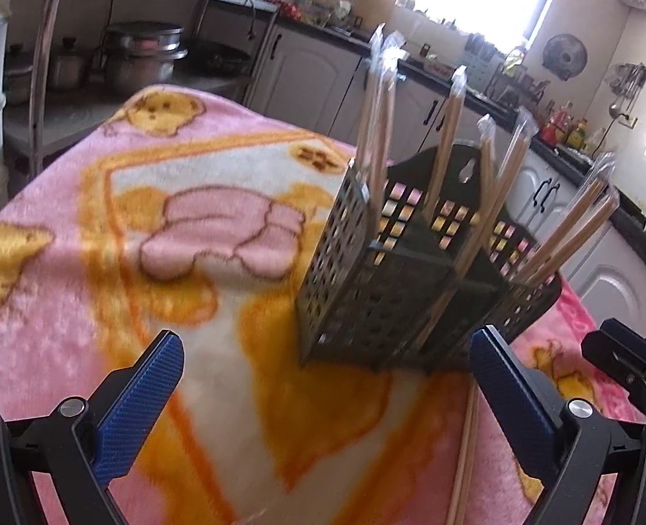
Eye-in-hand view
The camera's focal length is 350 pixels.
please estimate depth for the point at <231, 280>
Roughly 267 mm from the viewpoint.
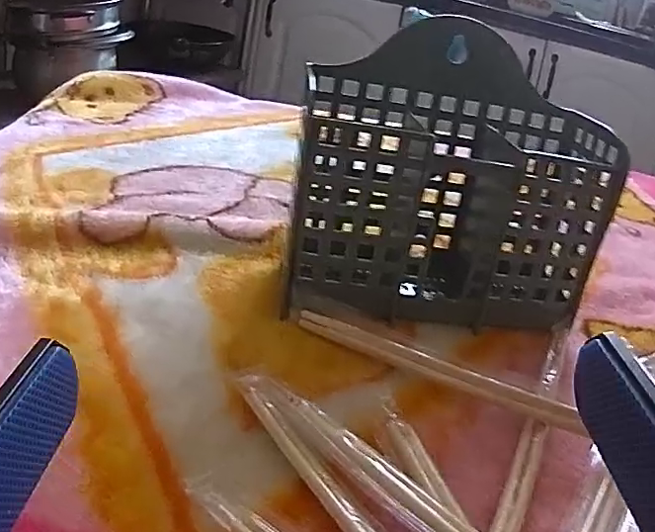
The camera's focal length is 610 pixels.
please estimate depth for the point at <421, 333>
Roughly 325 mm from the viewpoint.
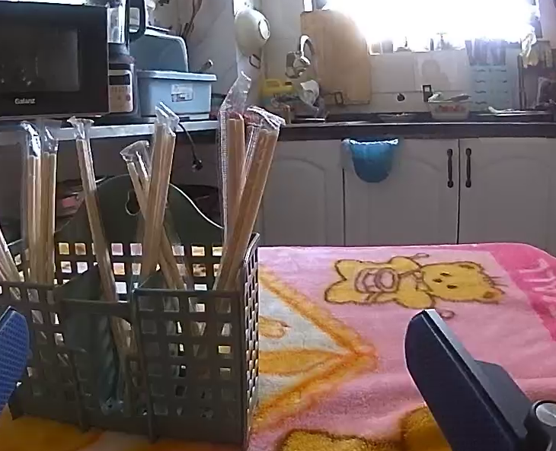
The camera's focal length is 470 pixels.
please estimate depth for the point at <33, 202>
Roughly 316 mm from the viewpoint.
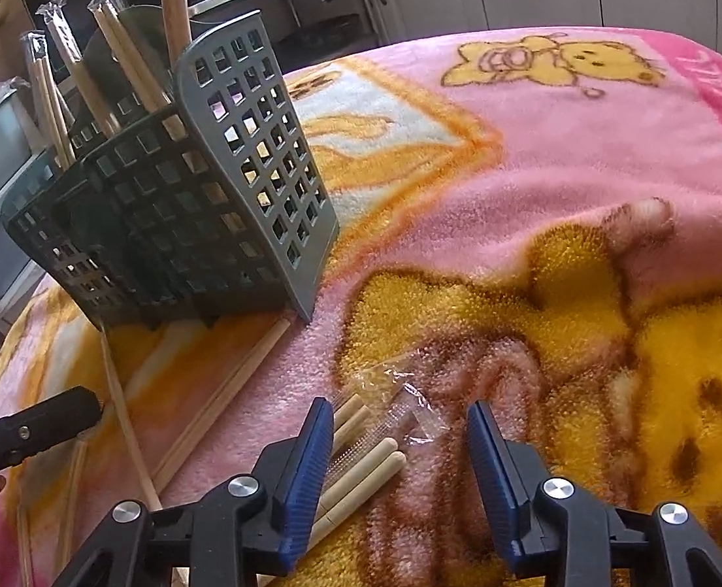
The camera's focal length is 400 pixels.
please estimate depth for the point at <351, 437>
Roughly 130 mm from the viewpoint.
